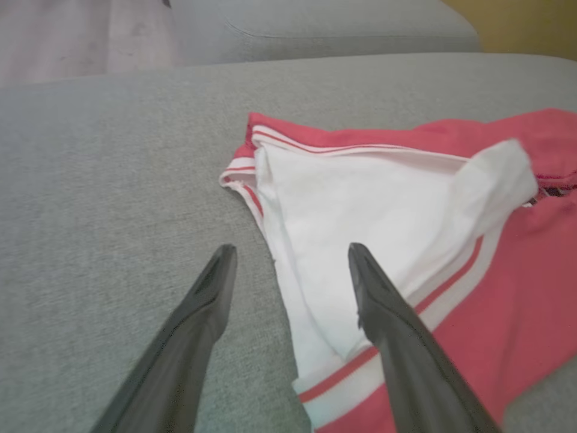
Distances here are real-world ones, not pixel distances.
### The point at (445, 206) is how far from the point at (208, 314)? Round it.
13cm.

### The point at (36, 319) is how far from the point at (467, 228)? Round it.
19cm.

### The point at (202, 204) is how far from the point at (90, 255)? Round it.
6cm.

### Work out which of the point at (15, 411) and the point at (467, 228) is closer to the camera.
The point at (15, 411).

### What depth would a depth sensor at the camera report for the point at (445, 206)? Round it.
15cm.

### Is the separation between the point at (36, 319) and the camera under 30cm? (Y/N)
Y.

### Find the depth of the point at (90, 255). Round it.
14cm.

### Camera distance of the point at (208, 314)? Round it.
8cm.

